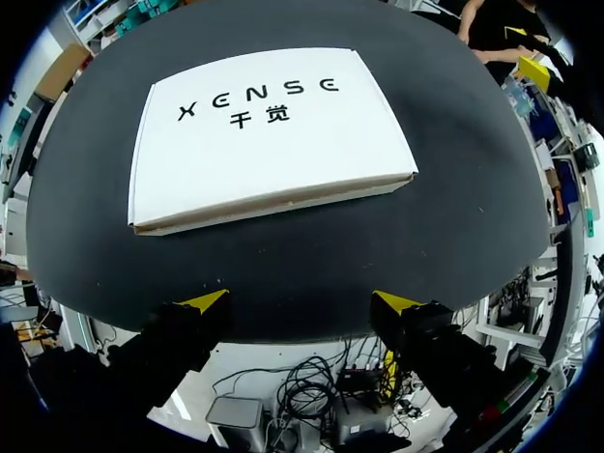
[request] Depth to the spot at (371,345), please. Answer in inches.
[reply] Somewhere near 30.4 inches.
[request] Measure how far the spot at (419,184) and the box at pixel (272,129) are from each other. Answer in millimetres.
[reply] About 135 millimetres.
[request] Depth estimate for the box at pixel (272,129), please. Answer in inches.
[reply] 4.5 inches, roughly.
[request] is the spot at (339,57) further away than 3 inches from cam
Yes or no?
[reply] yes
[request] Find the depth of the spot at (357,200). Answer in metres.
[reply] It's 0.154 metres away.
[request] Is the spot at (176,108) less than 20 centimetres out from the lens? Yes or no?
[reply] yes
